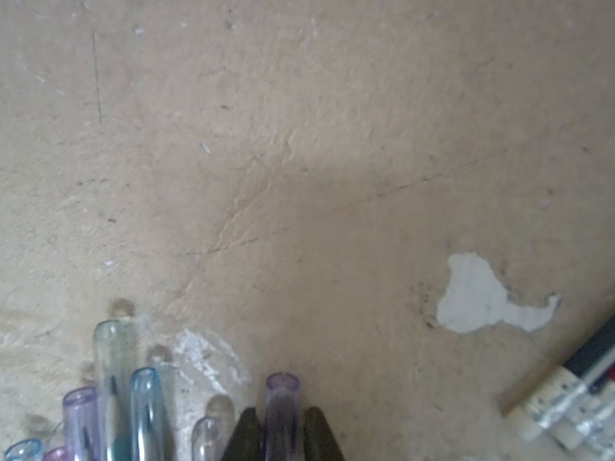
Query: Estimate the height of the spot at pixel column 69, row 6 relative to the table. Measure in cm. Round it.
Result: It's 0 cm up.
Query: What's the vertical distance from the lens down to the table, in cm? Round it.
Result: It's 10 cm up.
